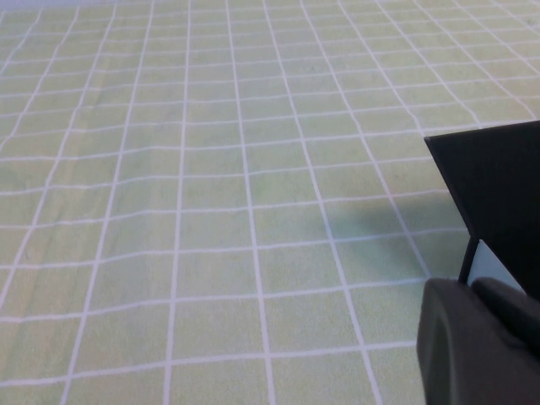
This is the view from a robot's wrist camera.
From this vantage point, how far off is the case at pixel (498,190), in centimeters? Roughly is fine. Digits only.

27

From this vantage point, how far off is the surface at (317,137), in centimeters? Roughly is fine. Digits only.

42

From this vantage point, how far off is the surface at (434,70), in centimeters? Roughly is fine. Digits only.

51

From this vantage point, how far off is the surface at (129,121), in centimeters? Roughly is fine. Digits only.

46

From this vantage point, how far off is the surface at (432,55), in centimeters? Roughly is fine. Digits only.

53

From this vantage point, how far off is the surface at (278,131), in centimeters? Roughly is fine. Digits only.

43

